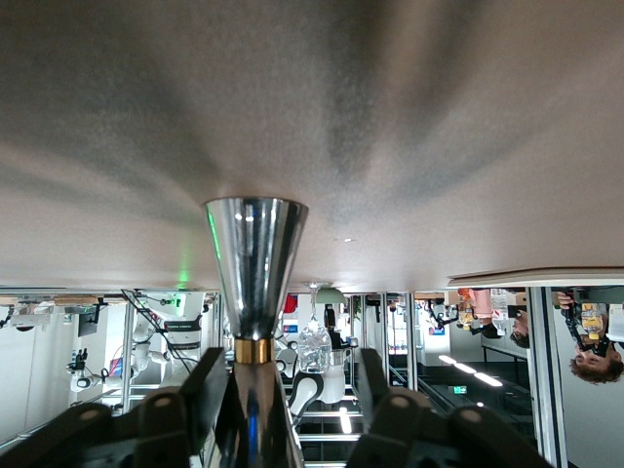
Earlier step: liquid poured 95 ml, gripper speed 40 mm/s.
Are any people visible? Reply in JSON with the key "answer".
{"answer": "yes"}

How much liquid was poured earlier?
95 ml

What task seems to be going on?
grasping a metal jigger

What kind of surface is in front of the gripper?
a plain, pale tabletop

Give the depth of the spot at [441, 224] relative to the camera. Measure in cm.
17.8 cm

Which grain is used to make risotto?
rice

What distance separates the shiny metal cone seen at [255, 263] from the camera (cm)?
13.1 cm

